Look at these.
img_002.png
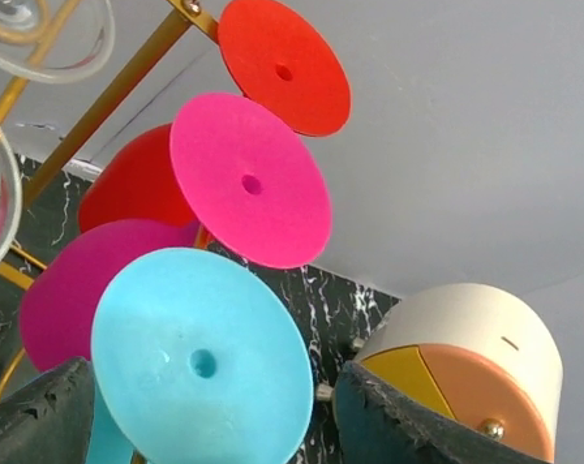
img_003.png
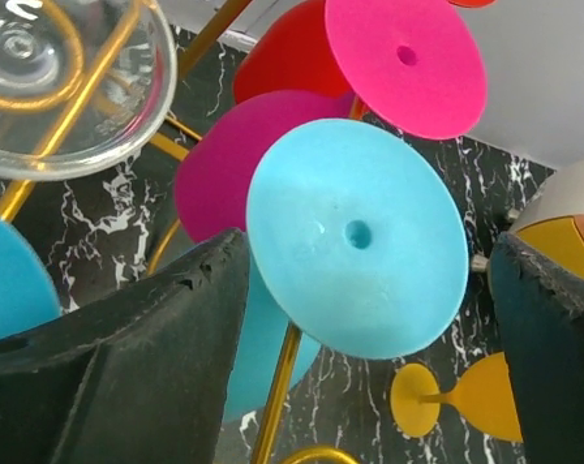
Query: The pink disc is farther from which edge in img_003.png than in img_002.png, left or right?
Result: Left.
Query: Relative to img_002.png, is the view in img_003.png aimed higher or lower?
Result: Lower.
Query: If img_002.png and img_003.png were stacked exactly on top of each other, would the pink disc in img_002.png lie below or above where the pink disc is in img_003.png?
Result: Below.
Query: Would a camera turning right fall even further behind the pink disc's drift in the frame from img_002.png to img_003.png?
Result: No.
